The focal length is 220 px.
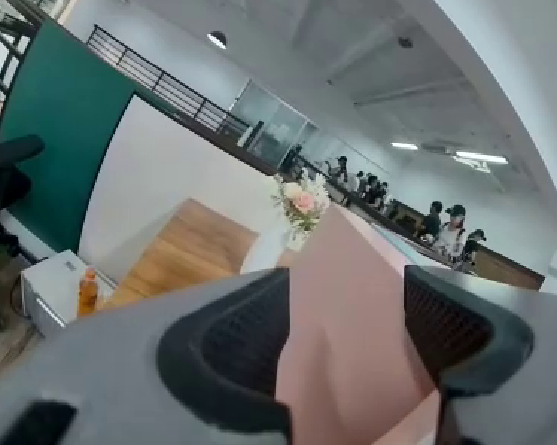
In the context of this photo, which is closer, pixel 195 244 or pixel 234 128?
pixel 195 244

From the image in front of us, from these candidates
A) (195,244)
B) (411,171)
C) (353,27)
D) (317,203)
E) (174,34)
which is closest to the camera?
(317,203)

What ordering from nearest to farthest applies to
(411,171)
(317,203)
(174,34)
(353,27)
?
(317,203) < (353,27) < (174,34) < (411,171)

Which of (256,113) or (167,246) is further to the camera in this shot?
(256,113)

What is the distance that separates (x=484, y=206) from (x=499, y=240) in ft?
2.94

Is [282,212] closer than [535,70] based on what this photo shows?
Yes

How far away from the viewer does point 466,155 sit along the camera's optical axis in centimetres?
319.9

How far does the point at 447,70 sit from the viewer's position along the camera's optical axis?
2214 millimetres

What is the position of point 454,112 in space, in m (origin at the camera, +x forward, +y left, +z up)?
(2.989, -3.276, 1.952)

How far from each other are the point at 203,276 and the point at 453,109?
15.235 ft

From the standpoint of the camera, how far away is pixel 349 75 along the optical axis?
437.4 cm

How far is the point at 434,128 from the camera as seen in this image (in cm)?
407.5

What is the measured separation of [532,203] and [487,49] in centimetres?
430.0

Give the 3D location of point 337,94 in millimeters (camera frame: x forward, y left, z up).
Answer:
(5148, -1445, 3372)

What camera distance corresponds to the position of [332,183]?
11.097ft

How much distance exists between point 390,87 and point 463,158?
222.2cm

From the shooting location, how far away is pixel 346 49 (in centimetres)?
352.6

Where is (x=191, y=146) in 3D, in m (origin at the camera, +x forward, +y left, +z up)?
(0.769, 0.314, 0.248)

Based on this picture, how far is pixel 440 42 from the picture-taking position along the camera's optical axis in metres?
0.78

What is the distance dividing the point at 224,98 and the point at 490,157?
607.6 centimetres

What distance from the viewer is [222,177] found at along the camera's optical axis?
82.2 centimetres

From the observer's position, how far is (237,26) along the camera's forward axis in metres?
4.30

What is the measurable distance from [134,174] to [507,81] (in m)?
2.05
